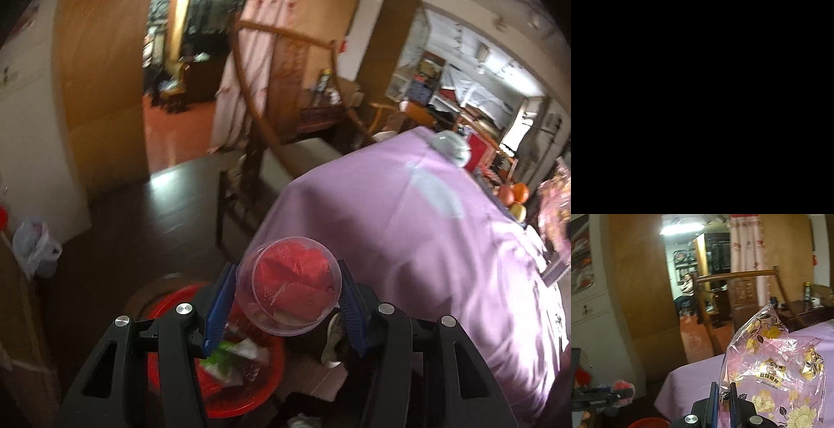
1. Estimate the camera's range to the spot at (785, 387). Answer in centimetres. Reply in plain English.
13cm or so.
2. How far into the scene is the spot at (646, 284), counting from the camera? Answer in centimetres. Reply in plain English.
About 157cm from the camera.
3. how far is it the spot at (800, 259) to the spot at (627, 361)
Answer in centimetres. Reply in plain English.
Just about 248cm.
